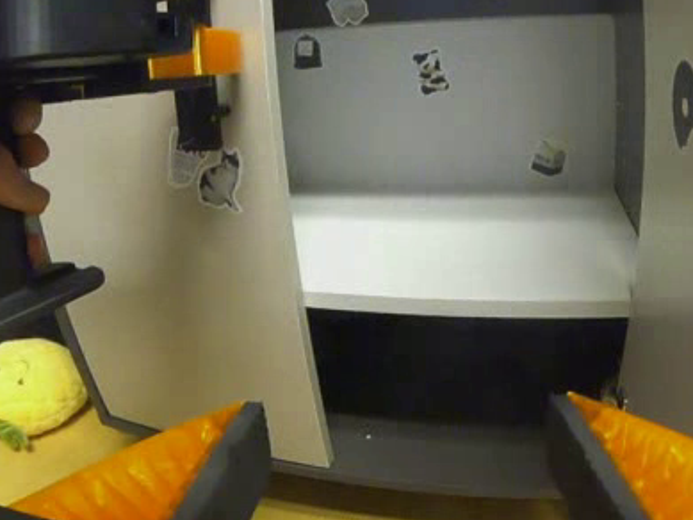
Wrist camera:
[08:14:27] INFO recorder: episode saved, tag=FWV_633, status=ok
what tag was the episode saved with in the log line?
FWV_633
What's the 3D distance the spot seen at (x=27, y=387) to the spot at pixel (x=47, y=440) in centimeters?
7.5cm.
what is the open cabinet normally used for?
storing things
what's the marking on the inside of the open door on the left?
there are stickers on it, including one that looks like a grey and white cat.
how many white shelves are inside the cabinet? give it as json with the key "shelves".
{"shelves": 1}
